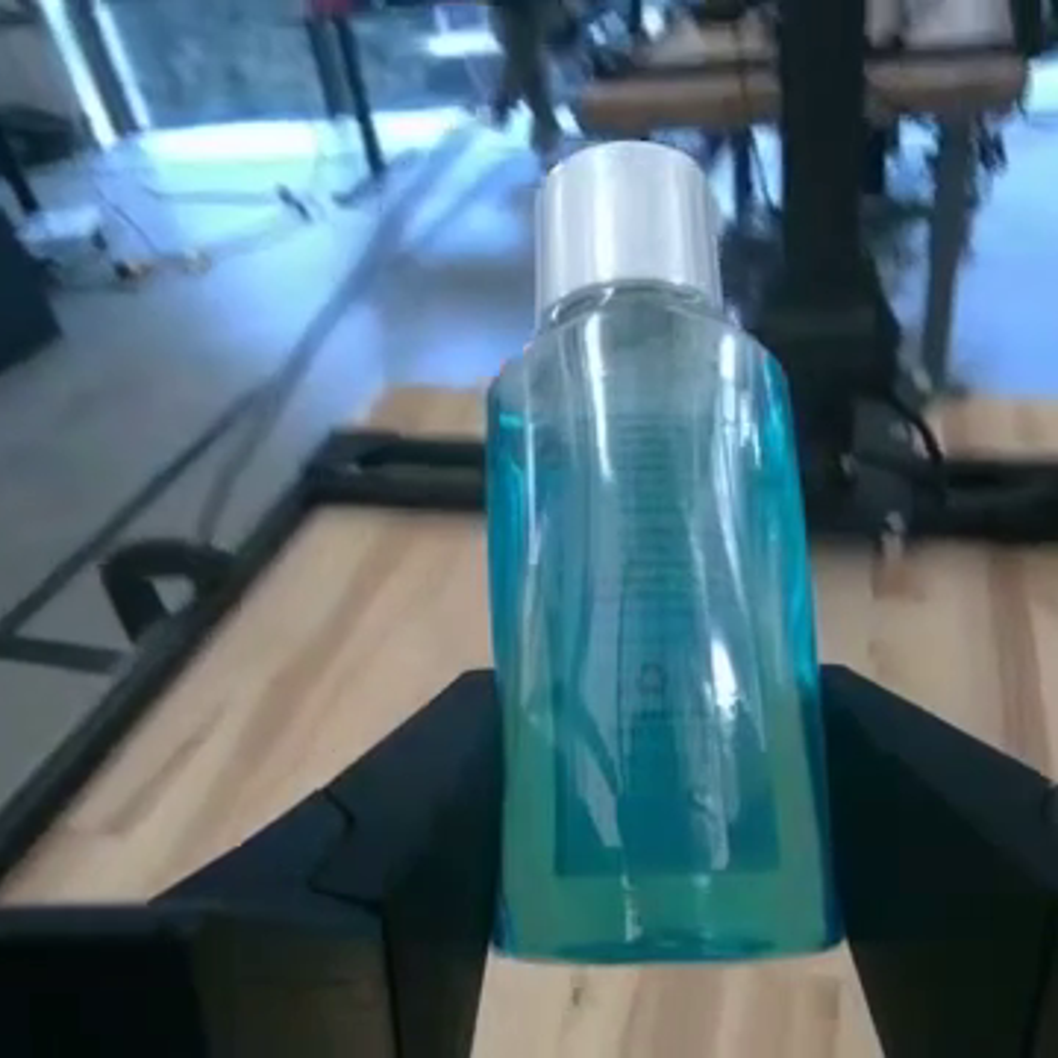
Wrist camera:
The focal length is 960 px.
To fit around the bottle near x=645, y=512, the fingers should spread 3.4 cm.
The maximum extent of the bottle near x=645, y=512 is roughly 8.9 cm.
